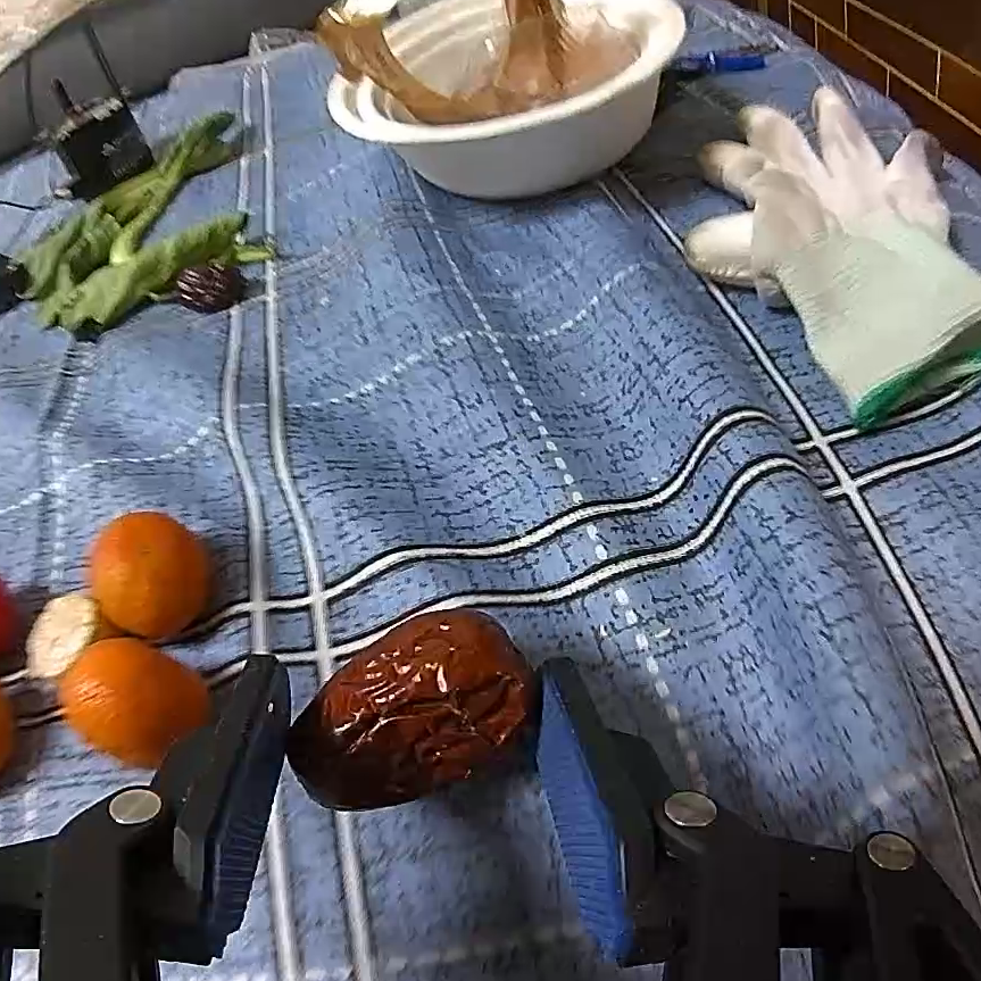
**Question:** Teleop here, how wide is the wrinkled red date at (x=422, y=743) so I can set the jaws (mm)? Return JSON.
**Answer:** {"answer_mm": 28}

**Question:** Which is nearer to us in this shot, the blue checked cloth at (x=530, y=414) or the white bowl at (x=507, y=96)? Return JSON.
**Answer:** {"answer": "blue checked cloth"}

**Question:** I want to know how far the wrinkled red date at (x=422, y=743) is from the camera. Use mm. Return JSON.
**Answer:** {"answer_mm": 108}

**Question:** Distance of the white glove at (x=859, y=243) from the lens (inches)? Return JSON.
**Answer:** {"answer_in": 6.4}

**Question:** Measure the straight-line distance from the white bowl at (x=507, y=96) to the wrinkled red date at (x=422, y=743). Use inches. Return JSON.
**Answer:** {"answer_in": 9.1}

